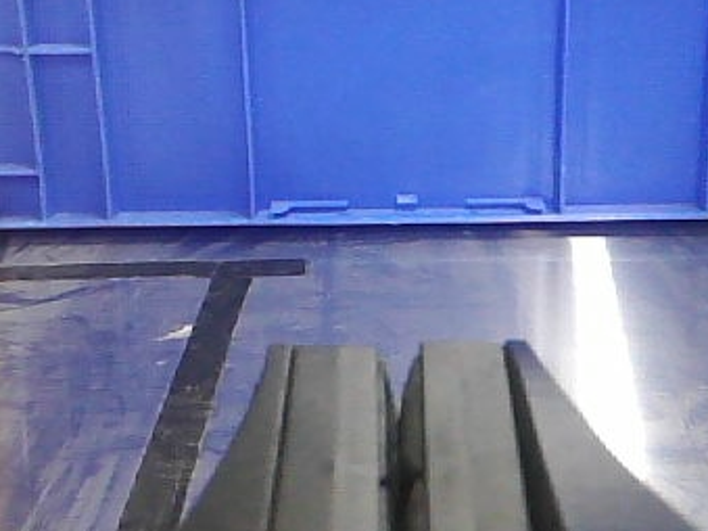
**Question:** Given 200 millimeters, is pixel (354, 437) nearer the camera than that?
**Answer:** yes

**Question:** What is the direct line distance between pixel (456, 276) and pixel (80, 34)? Tell me briefly.
**Answer:** Estimated: 195 millimeters.

**Question:** Distance of pixel (686, 431) from the lens? Tell me briefly.
**Answer:** Roughly 325 millimeters from the viewpoint.

**Question:** Estimate the camera's range to pixel (32, 74). Tell me briefly.
**Answer:** It's roughly 453 millimeters from the lens.

**Question:** Guess how far pixel (604, 371) is from the lens. Tell me briefly.
**Answer:** Maybe 360 millimeters.

